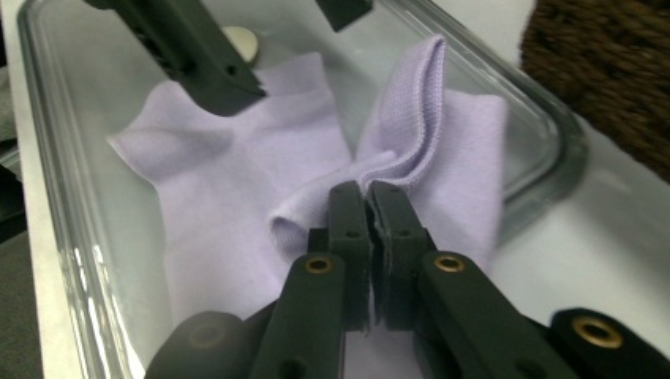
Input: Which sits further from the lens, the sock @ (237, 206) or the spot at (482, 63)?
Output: The spot at (482, 63), I'd say.
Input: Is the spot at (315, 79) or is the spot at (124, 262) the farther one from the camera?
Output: The spot at (315, 79).
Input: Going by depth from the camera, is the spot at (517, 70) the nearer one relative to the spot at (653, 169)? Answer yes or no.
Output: no
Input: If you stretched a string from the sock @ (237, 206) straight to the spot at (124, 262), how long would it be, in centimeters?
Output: Around 5.7 cm.
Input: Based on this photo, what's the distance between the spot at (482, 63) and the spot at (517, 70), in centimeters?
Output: About 1.5 cm, straight-line.
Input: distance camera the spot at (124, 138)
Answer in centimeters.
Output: It's about 14.3 cm away.
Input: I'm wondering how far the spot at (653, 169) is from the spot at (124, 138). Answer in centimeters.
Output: About 20.4 cm.
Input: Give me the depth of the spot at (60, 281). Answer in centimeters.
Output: 13.8 cm, roughly.
